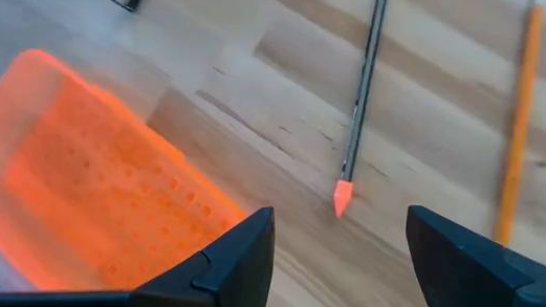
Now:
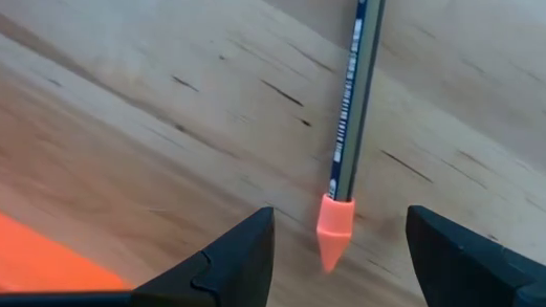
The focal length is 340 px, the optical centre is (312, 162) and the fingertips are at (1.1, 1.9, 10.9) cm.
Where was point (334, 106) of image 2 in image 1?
[346, 141]
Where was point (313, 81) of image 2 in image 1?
[338, 131]
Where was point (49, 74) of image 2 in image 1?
[229, 122]
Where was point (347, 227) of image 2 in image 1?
[348, 195]
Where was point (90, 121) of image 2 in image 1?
[242, 142]
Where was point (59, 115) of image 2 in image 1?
[230, 139]
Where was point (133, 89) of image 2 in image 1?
[262, 130]
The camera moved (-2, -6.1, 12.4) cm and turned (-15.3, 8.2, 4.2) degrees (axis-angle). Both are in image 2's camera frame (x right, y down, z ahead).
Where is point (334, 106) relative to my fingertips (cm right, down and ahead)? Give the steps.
Match in image 1: (346, 141)
Lens distortion: small
Corrected for the turn = (346, 141) rotated by (15.3, -8.2, -4.2) degrees = (292, 45)
Parallax in y = 45 - 106 = -61 px
Pixels from centre = 45 - 162 = -117 px
Depth = (focal length · move down - pixels from centre · move ahead) / parallax = (340 · (-6.1) - (-117) · 12.4) / (-61) = (-2074 - (-1450.8)) / (-61) = -623.2 / (-61) = 10.2 cm
Right of the camera = (x - centre x) · depth / focal length = (334 - 312) · 10.2 / 340 = 0.7 cm
Down from the camera = (y - centre y) · depth / focal length = (106 - 162) · 10.2 / 340 = -1.7 cm
Offset = (right, down, depth) - fingertips = (0.7, -1.7, 10.2) - (1.1, 1.9, 10.9) = (-0.4, -3.6, -0.7) cm
Would the fingertips close on that exact spot? no
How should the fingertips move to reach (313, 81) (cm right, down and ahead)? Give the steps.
Match in image 1: (338, 131)
Lens distortion: small
Corrected for the turn = (338, 131) rotated by (15.3, -8.2, -4.2) degrees = (283, 35)
Parallax in y = 35 - 81 = -46 px
Pixels from centre = 35 - 162 = -127 px
Depth = (focal length · move down - pixels from centre · move ahead) / parallax = (340 · (-6.1) - (-127) · 12.4) / (-46) = (-2074 - (-1574.8)) / (-46) = -499.2 / (-46) = 10.9 cm
Right of the camera = (x - centre x) · depth / focal length = (313 - 312) · 10.9 / 340 = 0.0 cm
Down from the camera = (y - centre y) · depth / focal length = (81 - 162) · 10.9 / 340 = -2.6 cm
Offset = (right, down, depth) - fingertips = (0.0, -2.6, 10.9) - (1.1, 1.9, 10.9) = (-1.1, -4.5, 0.0) cm
Would the fingertips close on that exact spot? no
